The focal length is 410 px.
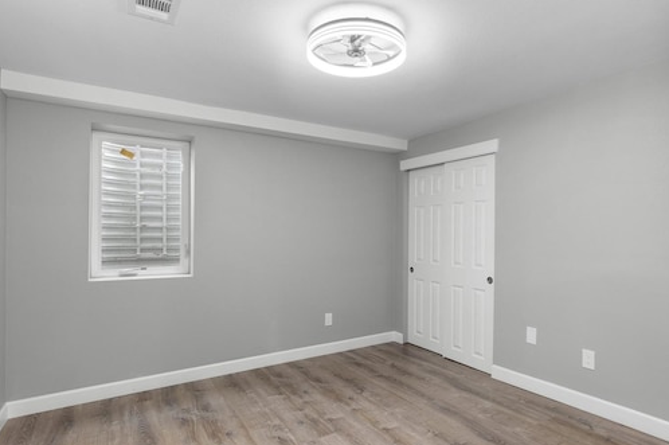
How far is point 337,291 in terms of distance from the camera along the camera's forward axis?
14.6 feet

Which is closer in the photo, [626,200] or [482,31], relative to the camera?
[482,31]

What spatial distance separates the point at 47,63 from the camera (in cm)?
274

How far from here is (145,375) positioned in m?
3.40

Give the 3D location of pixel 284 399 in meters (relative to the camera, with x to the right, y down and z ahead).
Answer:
(-0.39, 1.39, 3.15)

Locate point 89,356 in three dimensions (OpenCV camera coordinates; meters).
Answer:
(-1.89, 1.05, 3.21)

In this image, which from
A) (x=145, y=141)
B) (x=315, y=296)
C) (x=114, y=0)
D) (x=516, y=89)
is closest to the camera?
(x=114, y=0)

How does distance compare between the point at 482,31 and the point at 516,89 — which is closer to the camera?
the point at 482,31

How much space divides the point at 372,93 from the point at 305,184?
4.52 ft

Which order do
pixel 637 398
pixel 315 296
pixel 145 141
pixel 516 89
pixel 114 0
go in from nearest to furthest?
pixel 114 0 < pixel 637 398 < pixel 516 89 < pixel 145 141 < pixel 315 296

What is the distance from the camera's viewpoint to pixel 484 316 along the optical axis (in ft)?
12.2

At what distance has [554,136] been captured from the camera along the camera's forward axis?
10.3 feet

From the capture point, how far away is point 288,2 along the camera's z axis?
6.46 feet

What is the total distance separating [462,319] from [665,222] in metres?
1.95

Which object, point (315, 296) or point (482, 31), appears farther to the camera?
point (315, 296)

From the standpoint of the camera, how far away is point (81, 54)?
259 cm

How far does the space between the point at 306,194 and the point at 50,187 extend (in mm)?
2152

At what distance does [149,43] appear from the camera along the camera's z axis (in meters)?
2.43

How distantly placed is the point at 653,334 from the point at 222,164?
11.7ft

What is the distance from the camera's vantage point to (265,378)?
3.62m

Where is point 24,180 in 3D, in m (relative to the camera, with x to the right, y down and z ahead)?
(-2.23, -0.30, 3.06)

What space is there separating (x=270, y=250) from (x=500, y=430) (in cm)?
251

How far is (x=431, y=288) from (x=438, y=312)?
269mm
